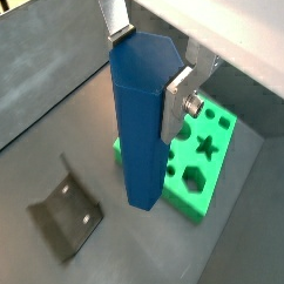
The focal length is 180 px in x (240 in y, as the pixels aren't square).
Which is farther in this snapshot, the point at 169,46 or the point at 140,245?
the point at 140,245

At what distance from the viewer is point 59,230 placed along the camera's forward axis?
1.247ft

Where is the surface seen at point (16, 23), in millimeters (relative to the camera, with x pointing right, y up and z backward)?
(-336, 238, -475)

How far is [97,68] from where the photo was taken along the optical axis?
1.974 ft

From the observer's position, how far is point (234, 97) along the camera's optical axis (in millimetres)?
527

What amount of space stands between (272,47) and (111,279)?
38.6cm

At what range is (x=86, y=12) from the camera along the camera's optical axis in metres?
0.58

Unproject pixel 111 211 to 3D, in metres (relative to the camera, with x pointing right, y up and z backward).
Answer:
(-0.068, -0.119, -0.413)

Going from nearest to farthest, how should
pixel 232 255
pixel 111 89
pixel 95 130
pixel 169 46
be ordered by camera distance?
pixel 169 46, pixel 232 255, pixel 95 130, pixel 111 89

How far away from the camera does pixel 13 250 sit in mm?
370

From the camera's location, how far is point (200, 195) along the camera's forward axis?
38.6 cm

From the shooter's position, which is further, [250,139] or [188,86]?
[250,139]

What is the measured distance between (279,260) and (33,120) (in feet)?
1.95

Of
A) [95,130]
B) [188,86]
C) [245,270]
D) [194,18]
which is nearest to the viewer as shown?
[194,18]

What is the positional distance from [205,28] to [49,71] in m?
0.54

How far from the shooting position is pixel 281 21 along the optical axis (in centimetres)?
6.2

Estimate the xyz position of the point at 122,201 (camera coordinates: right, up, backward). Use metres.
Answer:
(-0.045, -0.104, -0.425)

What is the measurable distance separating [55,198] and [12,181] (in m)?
0.12

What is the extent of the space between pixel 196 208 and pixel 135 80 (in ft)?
1.03

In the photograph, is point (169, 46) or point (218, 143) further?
point (218, 143)

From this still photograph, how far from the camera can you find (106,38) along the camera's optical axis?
0.62 meters

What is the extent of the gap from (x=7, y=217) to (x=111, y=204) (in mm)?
232

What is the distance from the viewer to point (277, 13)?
63 millimetres
